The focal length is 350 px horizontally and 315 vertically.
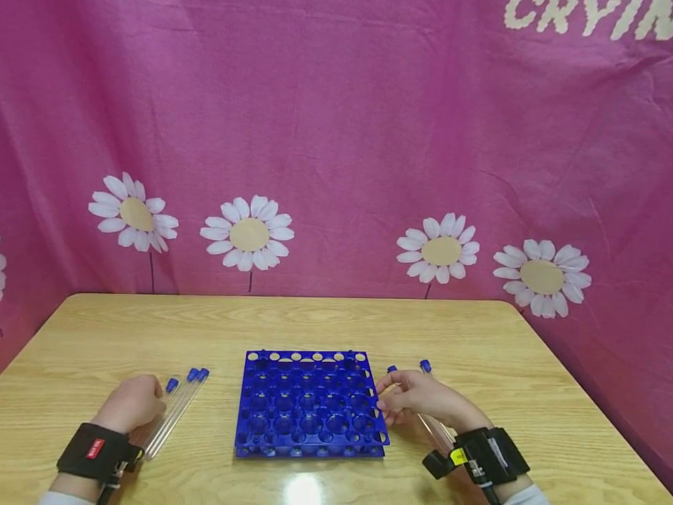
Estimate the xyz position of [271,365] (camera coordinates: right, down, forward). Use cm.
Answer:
(-10.8, 20.8, 57.2)

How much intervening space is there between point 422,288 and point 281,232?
35.5cm

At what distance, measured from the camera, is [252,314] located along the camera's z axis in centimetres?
72.2

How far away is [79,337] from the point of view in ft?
1.985

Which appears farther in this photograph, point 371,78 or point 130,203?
point 130,203

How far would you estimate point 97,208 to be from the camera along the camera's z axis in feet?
2.044

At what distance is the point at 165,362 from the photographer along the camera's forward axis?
58.9 centimetres

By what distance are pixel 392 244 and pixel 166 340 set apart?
1.628ft

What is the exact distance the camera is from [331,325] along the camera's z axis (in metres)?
0.727

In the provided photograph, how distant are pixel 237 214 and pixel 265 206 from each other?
2.26 inches

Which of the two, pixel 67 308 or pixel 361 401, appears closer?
pixel 361 401

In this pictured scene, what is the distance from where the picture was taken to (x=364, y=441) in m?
0.484

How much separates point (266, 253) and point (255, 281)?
8.2cm

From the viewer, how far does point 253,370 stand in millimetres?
560

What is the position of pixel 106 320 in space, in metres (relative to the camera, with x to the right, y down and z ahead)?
(-0.459, 0.151, 0.652)

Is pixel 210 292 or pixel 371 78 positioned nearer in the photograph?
pixel 371 78

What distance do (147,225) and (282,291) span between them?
0.325 m

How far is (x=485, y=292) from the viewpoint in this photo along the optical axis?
2.755ft

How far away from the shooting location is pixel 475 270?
0.817 metres

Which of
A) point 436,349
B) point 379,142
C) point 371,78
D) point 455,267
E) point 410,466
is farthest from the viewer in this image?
point 455,267

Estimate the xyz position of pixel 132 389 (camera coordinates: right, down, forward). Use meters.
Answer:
(-0.267, 0.200, 0.432)

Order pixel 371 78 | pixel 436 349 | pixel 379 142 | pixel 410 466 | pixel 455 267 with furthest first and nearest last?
pixel 455 267
pixel 436 349
pixel 379 142
pixel 371 78
pixel 410 466

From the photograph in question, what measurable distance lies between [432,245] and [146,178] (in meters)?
0.570
